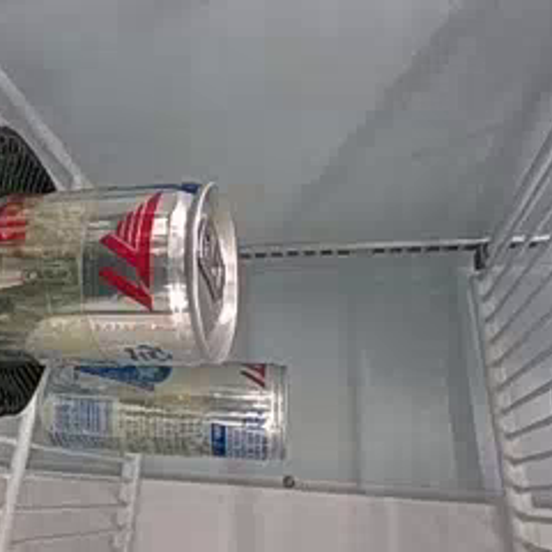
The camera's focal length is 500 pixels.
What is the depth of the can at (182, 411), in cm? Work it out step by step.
Physical size ≈ 13.1 cm
Endpoints: (40, 411), (286, 411)
Apparent size = 286 - 40 = 246 px
Depth = focal length · physical size / apparent size = 500 · 13.1 / 246 = 26.6 cm
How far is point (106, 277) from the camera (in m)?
0.125
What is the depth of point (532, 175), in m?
0.290
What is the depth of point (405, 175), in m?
0.323
